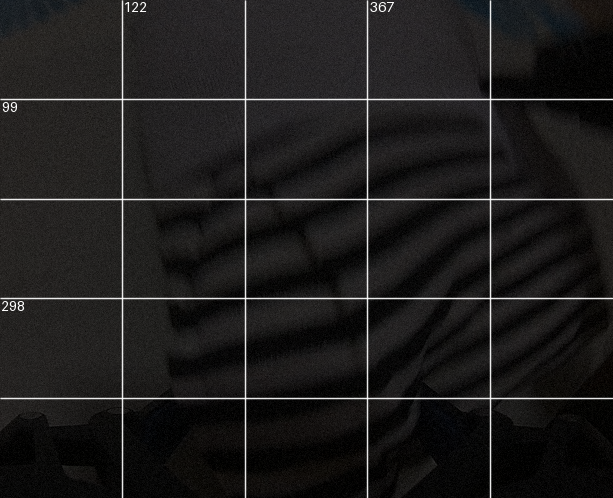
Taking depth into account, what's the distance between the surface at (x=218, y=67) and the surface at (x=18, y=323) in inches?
Approx. 5.3 inches

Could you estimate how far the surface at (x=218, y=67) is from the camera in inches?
Approx. 5.9 inches

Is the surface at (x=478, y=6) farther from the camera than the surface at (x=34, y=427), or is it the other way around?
The surface at (x=478, y=6)

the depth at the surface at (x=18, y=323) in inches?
Approx. 5.4 inches

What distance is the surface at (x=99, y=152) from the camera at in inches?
Approx. 6.9 inches

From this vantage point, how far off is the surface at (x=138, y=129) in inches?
Approx. 7.4 inches

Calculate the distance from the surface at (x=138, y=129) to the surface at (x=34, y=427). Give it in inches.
Approx. 6.1 inches

